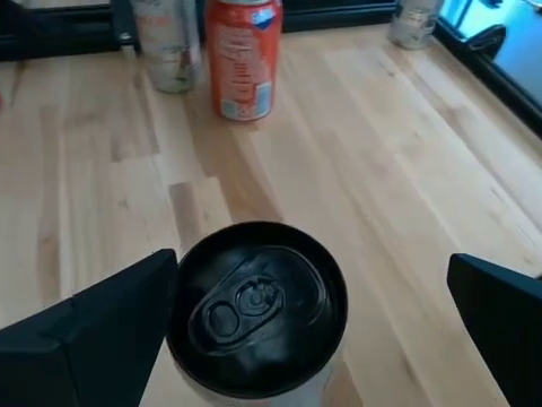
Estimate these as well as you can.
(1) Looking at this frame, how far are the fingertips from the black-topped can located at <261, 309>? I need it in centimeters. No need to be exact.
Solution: Something like 2 cm.
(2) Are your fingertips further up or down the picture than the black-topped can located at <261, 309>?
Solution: The fingertips are further up in the picture.
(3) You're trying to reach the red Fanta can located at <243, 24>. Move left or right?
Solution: For the red Fanta can located at <243, 24>, it's left.
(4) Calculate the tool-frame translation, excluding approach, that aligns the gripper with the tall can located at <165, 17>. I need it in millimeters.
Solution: Aligning the claw with the tall can located at <165, 17> in gripper coordinates takes 124 mm to the left and 98 mm up.
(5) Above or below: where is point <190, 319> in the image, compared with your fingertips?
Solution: Point <190, 319> appears below the fingertips in the image.
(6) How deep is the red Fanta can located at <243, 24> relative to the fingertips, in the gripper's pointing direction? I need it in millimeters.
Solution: That'd be 228 mm.
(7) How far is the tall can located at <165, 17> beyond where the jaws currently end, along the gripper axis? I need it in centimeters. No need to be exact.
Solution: Still 28 cm.
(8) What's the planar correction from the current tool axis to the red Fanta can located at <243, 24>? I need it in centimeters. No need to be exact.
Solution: Aligning the claw with the red Fanta can located at <243, 24> in the gripper's frame takes 5 cm to the left and 9 cm up.
